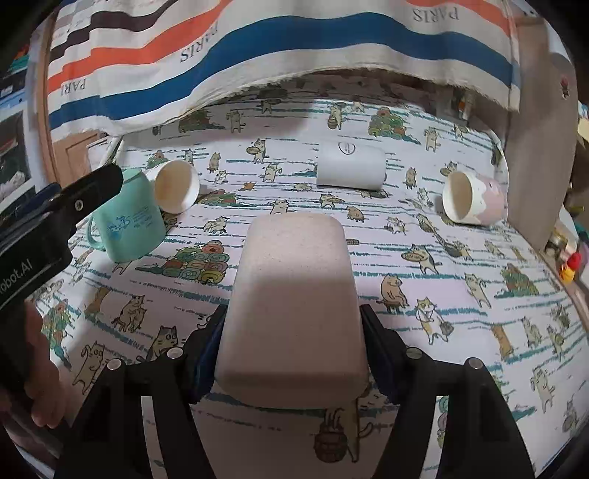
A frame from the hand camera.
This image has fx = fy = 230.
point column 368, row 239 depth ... 25 cm
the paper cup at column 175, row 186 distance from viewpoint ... 30 cm
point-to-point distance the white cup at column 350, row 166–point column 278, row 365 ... 32 cm
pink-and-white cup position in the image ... column 473, row 199
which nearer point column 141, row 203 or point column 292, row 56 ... point column 141, row 203
